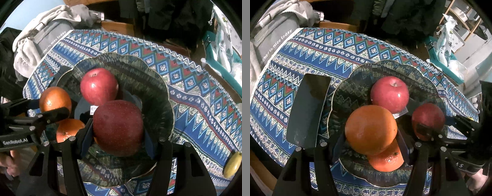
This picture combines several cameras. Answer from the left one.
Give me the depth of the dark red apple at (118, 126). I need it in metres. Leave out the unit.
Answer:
0.089
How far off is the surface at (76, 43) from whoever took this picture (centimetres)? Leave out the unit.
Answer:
28.3
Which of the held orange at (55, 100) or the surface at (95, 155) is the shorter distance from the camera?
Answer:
held orange at (55, 100)
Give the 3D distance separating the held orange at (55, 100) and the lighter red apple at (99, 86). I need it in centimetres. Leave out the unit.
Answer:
7.3
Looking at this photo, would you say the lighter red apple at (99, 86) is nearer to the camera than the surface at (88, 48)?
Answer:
Yes
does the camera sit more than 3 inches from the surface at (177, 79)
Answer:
Yes
